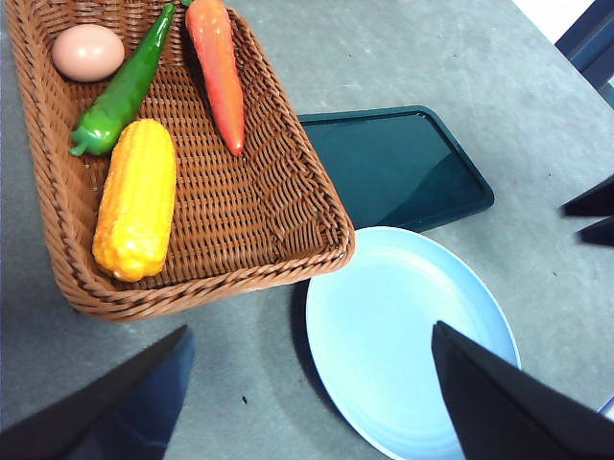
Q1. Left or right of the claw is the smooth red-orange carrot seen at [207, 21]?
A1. The answer is left.

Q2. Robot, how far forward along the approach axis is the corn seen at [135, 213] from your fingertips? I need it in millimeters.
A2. Roughly 157 millimeters.

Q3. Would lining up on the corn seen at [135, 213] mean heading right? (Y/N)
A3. N.

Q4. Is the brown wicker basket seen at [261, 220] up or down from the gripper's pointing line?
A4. You'd move down.

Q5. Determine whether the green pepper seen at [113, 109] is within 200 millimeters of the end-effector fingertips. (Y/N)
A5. N.

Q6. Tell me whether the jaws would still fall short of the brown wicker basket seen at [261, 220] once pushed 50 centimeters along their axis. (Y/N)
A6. N.

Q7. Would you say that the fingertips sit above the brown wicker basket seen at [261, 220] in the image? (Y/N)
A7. N.

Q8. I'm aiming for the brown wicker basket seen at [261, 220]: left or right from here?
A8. Confirmed: left.

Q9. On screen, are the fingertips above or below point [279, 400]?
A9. In the 2D image, the fingertips are above point [279, 400].

